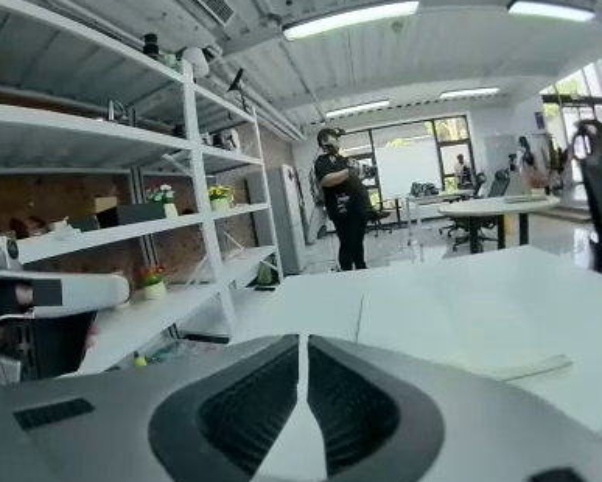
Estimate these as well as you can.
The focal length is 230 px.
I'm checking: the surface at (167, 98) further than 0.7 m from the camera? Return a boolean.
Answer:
true
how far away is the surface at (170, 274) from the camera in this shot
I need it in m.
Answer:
1.77 m
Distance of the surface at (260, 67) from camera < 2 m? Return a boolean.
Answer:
false
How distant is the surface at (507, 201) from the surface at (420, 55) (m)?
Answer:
2.63 m
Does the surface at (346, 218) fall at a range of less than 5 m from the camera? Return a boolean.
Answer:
true
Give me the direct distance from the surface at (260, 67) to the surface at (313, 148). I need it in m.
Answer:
2.82 m
